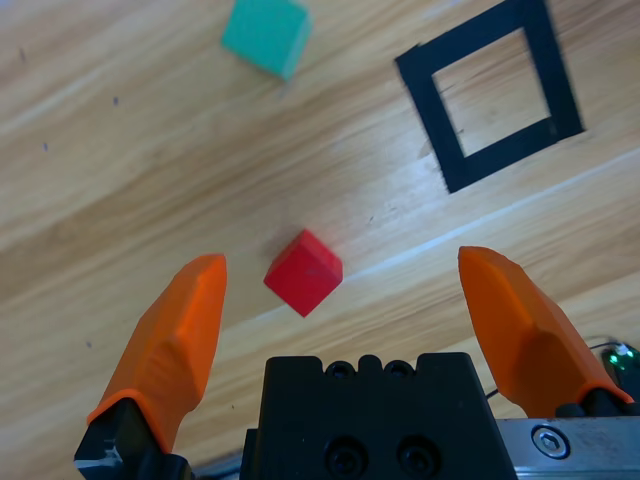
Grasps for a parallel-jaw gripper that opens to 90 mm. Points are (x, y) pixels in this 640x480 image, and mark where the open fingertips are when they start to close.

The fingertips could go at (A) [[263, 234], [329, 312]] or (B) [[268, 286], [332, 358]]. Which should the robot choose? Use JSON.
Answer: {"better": "A", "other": "finger_hits_object"}

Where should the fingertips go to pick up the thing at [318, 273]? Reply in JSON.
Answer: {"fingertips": [[275, 239], [335, 293]]}

